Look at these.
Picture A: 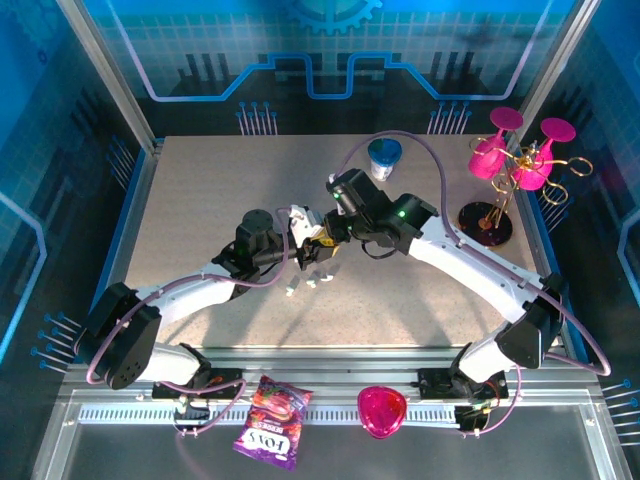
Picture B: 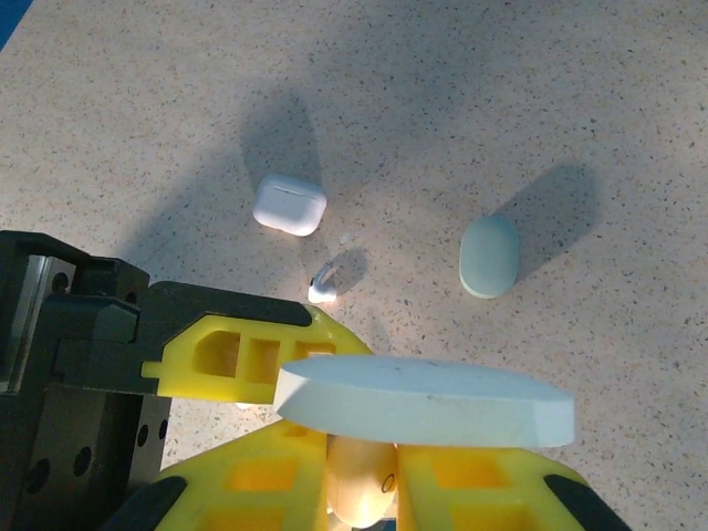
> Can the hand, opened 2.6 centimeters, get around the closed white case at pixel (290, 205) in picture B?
No.
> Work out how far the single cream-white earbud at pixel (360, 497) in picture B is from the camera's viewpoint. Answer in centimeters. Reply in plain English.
That's 8.1 centimeters.
